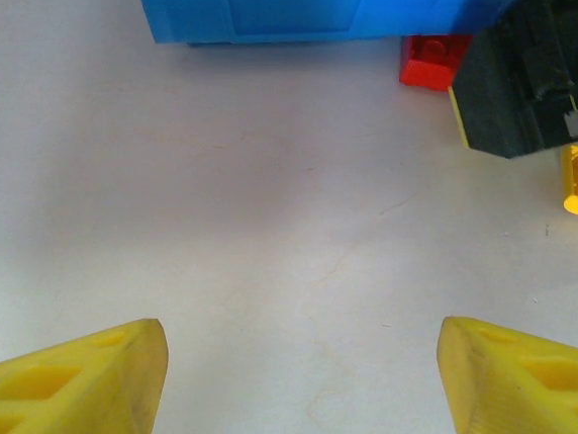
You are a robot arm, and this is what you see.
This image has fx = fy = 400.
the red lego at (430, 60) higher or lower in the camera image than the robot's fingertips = higher
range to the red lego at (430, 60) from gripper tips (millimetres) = 192
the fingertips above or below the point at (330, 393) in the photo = above
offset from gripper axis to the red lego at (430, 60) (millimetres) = right 76 / up 41
